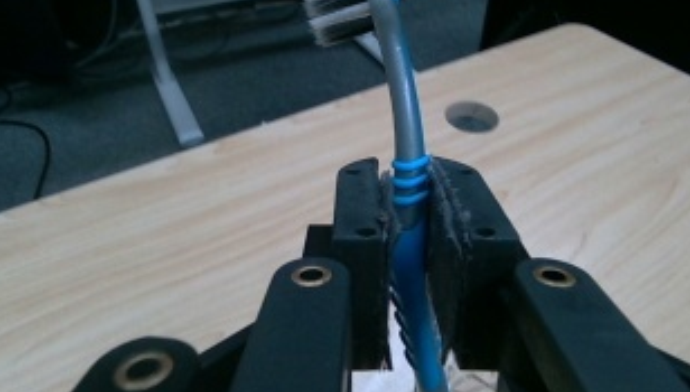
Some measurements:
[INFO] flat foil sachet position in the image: Not in view
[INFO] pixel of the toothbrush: <408, 182>
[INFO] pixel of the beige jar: Not in the image
